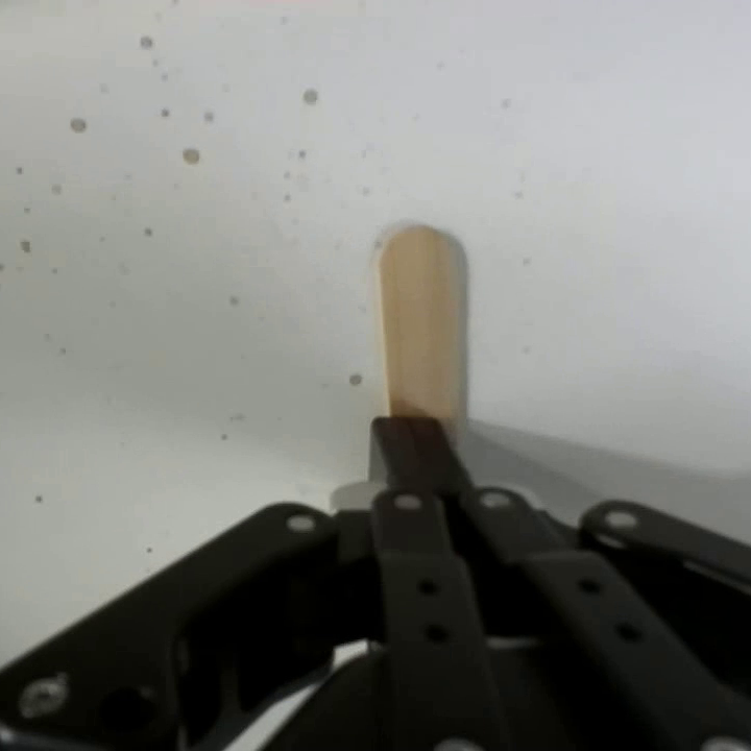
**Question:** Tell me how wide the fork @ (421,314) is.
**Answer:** 1.9 cm

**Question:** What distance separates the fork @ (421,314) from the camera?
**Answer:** 15.7 cm

